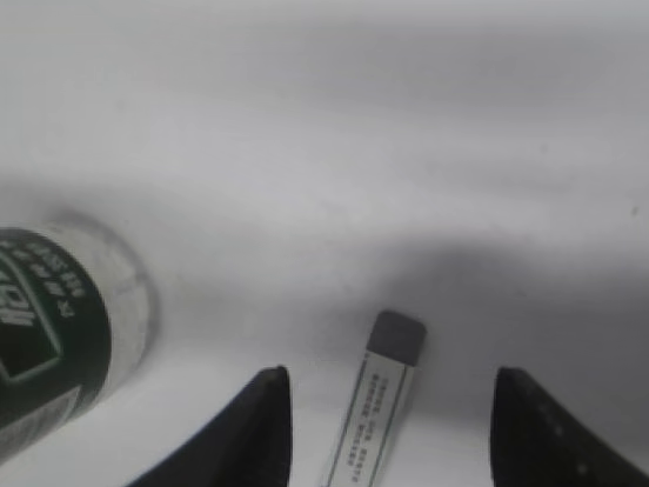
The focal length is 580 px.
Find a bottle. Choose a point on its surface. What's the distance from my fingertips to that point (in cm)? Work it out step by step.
Where the fingertips would meet: at (389, 425), depth ≈ 12.0 cm
Bottle: at (77, 299), depth ≈ 14.1 cm
Ahead = object depth - fingertip depth = 14.1 - 12.0 = 2.1 cm
Right of the fingertips ≈ -7.5 cm
Down from the fingertips ≈ -2.5 cm
Total distance = sqrt(ahead^2 + right^2 + down^2) = sqrt(2.1^2 + (-7.5)^2 + (-2.5)^2) = 8.2 cm
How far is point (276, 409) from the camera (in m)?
0.106
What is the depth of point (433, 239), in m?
0.165
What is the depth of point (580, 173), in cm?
15.7
